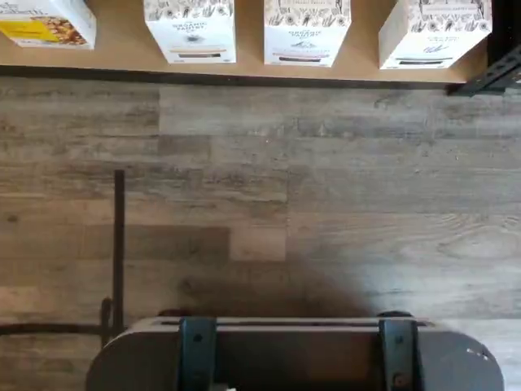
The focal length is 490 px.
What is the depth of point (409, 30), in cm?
69.8
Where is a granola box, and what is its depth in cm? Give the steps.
Position in the image: (192, 30)
Opposite edges: (151, 31), (234, 31)
Apparent span = 234 - 151 = 83 px
Real span ≈ 12.3 cm
Distance = focal length × real span / apparent span = 490 × 12.3 / 83 = 72.6 cm
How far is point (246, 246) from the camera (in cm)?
92.7
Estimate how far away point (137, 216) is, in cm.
92.7
